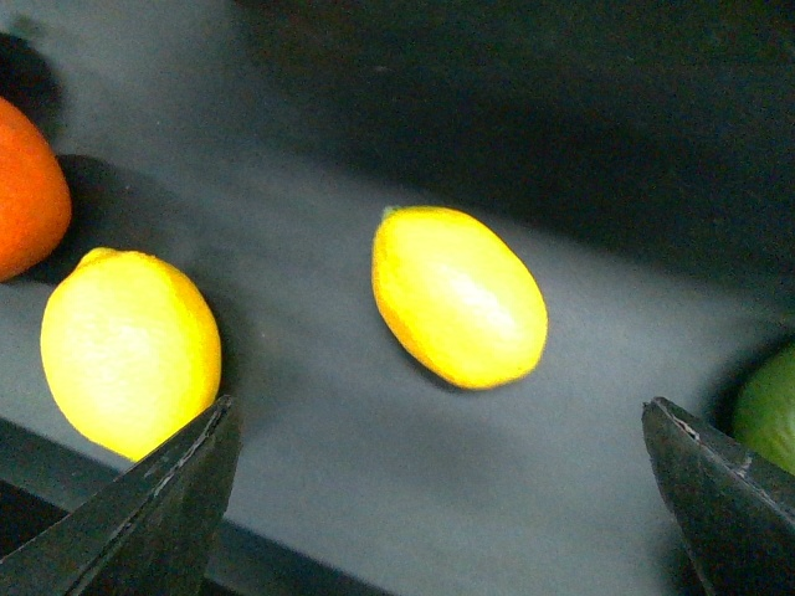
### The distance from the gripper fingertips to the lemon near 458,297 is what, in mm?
92

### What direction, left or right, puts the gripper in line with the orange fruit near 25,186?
left

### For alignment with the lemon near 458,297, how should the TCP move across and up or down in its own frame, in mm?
15 to the right / 22 down

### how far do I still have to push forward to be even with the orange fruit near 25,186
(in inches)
5.6

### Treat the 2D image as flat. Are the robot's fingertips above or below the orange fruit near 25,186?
below

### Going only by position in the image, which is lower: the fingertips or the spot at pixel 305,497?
the spot at pixel 305,497

